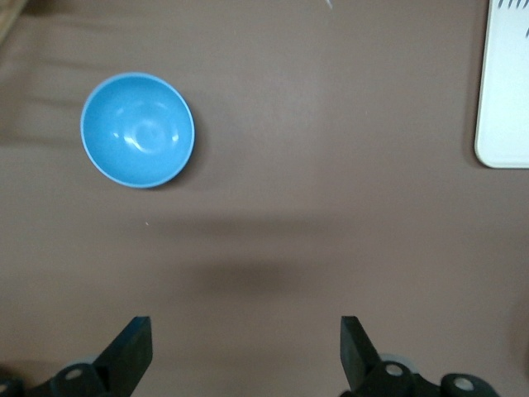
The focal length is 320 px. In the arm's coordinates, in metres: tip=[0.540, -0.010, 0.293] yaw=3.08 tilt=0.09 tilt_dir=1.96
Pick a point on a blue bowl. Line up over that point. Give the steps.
Blue bowl: at (138, 131)
Where the gripper would land: (251, 211)
Gap right in the image ≈ -0.146 m
Gap up in the image ≈ 0.113 m
Image right, in the arm's axes = (cos(yaw), sin(yaw)) = (cos(3.08), sin(3.08)) = (-0.998, 0.062)
Image up, in the arm's axes = (-sin(yaw), cos(yaw)) = (-0.062, -0.998)
Move = gap right × image right + gap up × image up = -0.146 × (-0.998, 0.062) + 0.113 × (-0.062, -0.998) = (0.139, -0.122) m
Target = tip + move = (0.540, -0.010) + (0.139, -0.122) = (0.679, -0.132) m
Length of the move = √(0.139² + (-0.122)²) = 0.185 m
Lined up to begin with (within 0.02 m)? 0.185 ≥ 0.02, so no
